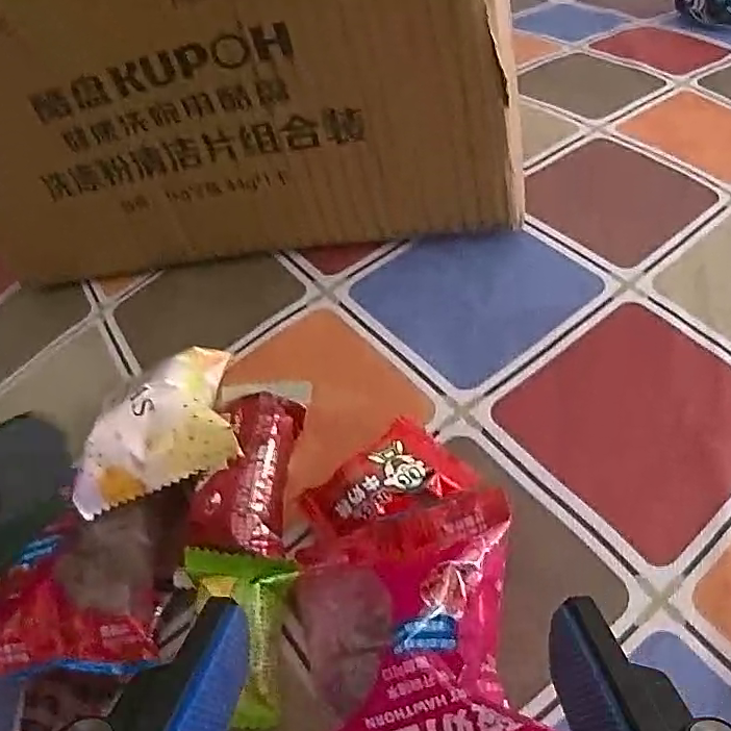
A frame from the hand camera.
Taking x as the pixel column, increasing rightward, which object would argmin over x return: the small red packet seen at (403, 473) or the green packet seen at (259, 581)?
A: the green packet
B: the small red packet
Answer: A
If the small red packet seen at (403, 473) shifted slightly right in the frame, would the horizontal distance between the small red packet seen at (403, 473) and the green packet seen at (259, 581) shrink?
A: no
B: yes
Answer: A
